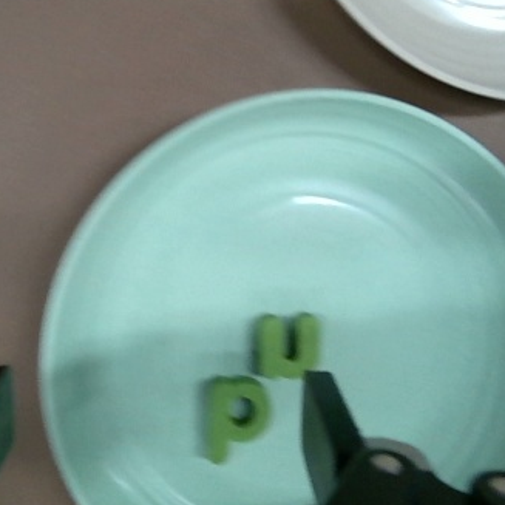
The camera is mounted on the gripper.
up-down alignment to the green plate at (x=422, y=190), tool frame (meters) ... up by 0.052
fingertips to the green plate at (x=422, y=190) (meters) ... 0.135
